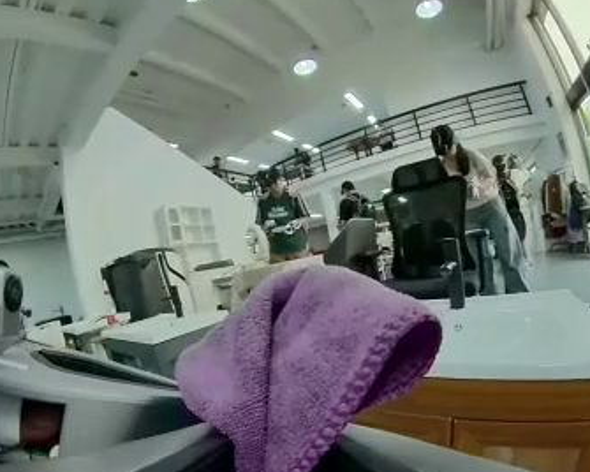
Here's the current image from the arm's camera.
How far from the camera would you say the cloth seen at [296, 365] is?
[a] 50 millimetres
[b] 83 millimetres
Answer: b
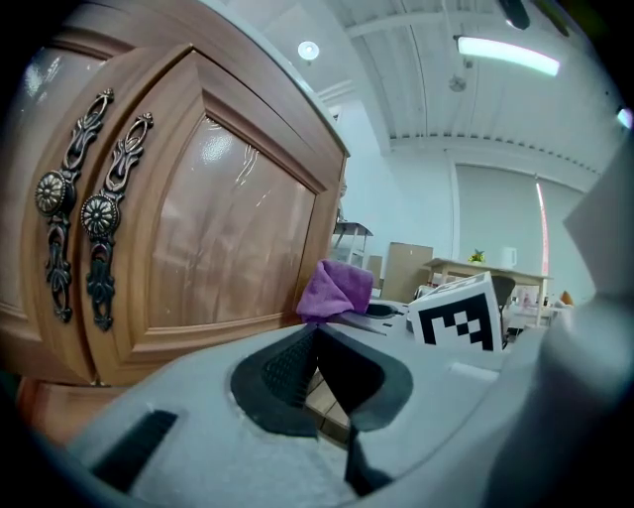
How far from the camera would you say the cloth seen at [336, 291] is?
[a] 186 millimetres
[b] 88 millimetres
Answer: a
